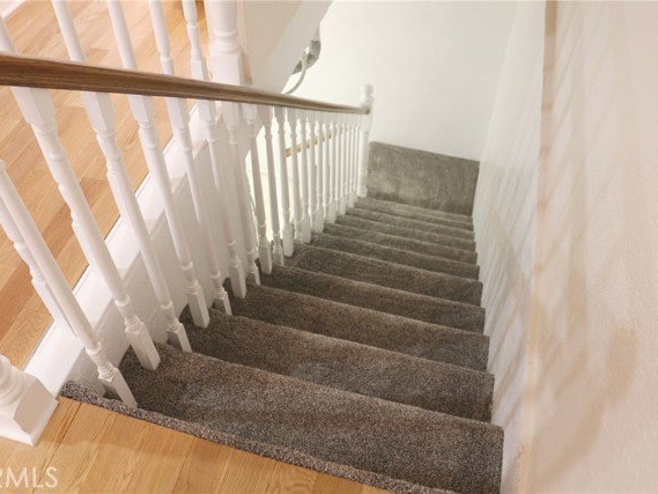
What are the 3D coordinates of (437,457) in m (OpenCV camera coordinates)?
(0.29, 0.55, 1.46)

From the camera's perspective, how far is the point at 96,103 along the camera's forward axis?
3.64ft

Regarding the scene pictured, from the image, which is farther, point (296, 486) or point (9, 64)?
point (296, 486)

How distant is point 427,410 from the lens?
5.35ft

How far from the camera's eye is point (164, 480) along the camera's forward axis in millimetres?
1212

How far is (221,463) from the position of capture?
49.1 inches

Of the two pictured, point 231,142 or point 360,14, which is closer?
point 231,142

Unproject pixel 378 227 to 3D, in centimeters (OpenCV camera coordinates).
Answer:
(36, -14, 398)

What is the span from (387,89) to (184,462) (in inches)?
182

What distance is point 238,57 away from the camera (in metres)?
1.96

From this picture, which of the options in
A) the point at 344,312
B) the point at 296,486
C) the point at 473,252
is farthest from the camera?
the point at 473,252

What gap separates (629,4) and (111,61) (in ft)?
5.65

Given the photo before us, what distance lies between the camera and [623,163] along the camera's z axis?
1.17 metres

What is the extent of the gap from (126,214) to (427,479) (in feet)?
3.37

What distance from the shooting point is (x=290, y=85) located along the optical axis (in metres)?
5.44

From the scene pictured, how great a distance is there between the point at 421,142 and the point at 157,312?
4340 millimetres

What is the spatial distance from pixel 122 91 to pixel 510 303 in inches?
59.3

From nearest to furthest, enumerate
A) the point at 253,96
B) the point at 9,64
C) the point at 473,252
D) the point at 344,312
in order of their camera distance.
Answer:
the point at 9,64 < the point at 253,96 < the point at 344,312 < the point at 473,252

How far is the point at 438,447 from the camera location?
147cm

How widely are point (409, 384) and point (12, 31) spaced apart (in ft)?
6.45

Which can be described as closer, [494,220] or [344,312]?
[344,312]

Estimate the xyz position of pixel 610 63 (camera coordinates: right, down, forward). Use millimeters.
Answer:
(724, -474, 1436)

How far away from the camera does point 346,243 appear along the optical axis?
10.8ft
